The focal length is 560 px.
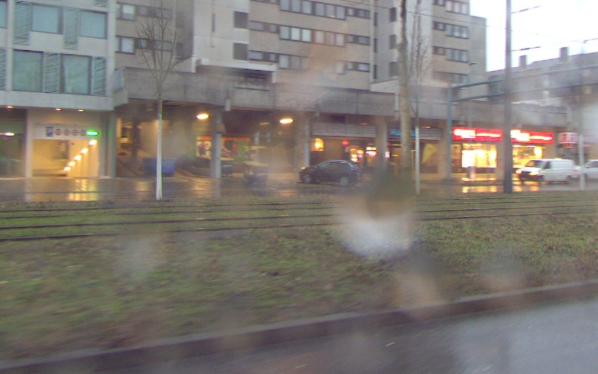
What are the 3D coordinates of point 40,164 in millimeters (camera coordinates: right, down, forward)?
(-24081, -1990, 51834)

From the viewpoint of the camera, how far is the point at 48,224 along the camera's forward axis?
917 centimetres

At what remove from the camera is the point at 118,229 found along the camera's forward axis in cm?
801

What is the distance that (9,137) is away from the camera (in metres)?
34.8

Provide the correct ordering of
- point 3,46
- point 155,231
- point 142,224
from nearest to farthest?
point 155,231, point 142,224, point 3,46

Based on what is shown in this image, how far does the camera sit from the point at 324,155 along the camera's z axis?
50961 mm

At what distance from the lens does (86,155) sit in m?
41.5

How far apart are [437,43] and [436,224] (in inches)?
2281

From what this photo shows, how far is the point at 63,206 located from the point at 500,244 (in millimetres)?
9117

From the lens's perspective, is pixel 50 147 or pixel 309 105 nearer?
pixel 309 105

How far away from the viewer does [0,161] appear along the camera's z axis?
1362 inches

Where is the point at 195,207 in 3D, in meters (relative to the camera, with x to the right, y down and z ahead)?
(-2.35, 0.44, 12.70)

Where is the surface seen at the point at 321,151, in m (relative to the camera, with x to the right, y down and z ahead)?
(1.97, -3.07, 50.33)

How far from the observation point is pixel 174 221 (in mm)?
10286

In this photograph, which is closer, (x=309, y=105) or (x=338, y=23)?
(x=309, y=105)

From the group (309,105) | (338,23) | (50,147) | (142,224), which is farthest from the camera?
(338,23)

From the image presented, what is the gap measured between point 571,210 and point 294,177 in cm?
2308

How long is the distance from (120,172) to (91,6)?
1066 cm

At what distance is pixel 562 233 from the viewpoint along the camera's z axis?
9594mm

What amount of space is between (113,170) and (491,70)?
2658 centimetres

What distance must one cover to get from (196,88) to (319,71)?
23628 mm

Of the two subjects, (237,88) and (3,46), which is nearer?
(3,46)

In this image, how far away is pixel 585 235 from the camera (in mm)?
9146
